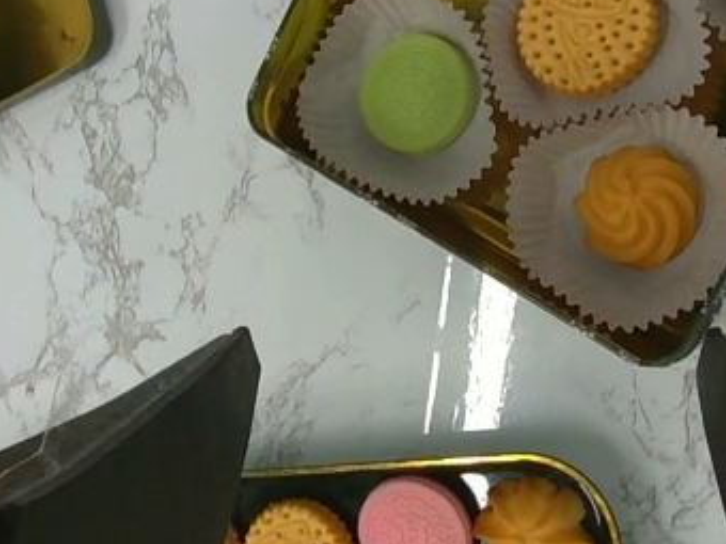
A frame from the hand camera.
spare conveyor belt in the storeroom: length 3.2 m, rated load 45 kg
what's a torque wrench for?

It tightens bolts to a set torque so they aren't over- or under-tightened.

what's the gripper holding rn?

nothing, it's empty

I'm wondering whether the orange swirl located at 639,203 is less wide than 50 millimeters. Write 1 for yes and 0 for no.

1

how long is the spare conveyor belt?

3.2 m

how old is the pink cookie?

Can't tell its age from a photo.

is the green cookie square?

no, it's round

